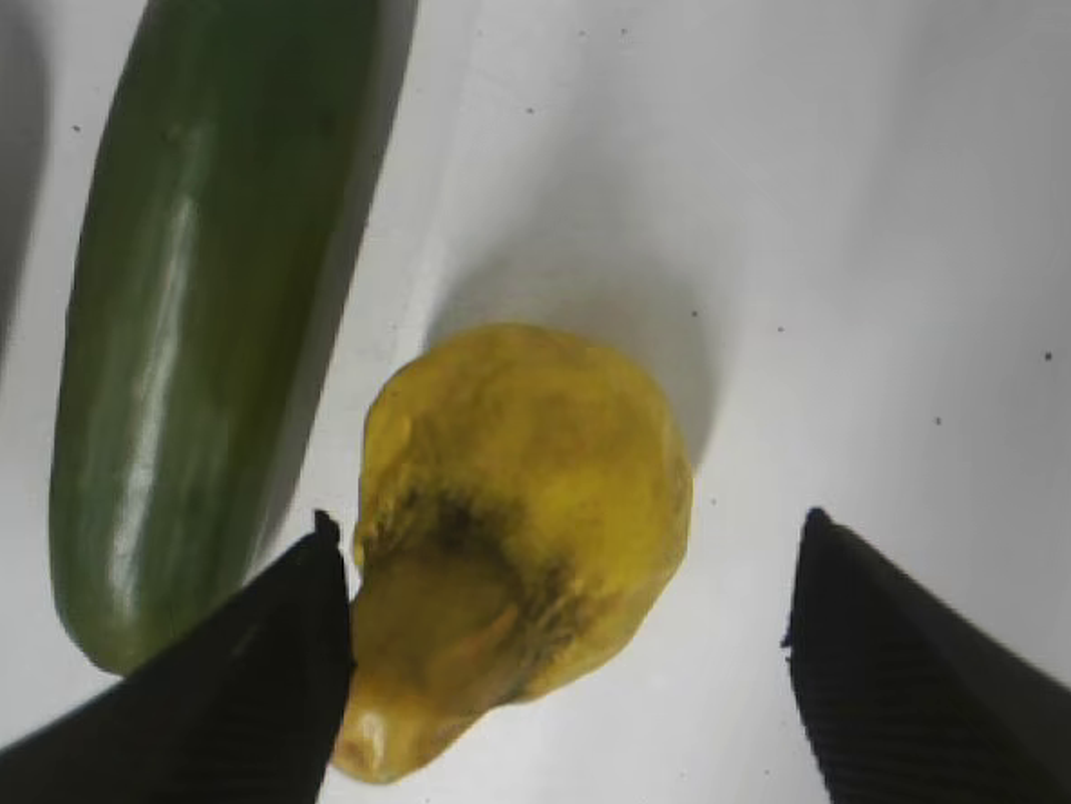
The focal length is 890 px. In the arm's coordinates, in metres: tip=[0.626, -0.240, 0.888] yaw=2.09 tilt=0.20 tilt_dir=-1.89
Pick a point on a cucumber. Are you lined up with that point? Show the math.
Cucumber: at (236, 125)
Going straight down, the gripper lands at: (596, 482)
Offset right in the picture: about -0.069 m
Offset up in the picture: about 0.061 m
Picture right, in the arm's axes = (cos(yaw), sin(yaw)) = (cos(2.09), sin(2.09)) = (-0.496, 0.868)
Picture up, in the arm's axes = (-sin(yaw), cos(yaw)) = (-0.868, -0.496)
Move = offset right * picture right + offset up * picture up = -0.069 * (-0.496, 0.868) + 0.061 * (-0.868, -0.496) = (-0.019, -0.090) m
Goal = tip + move = (0.626, -0.240) + (-0.019, -0.090) = (0.607, -0.330) m
Distance to move = sqrt((-0.019)^2 + (-0.090)^2) = 0.092 m
Lined up (within 0.02 m)? 0.092 >= 0.02, so no
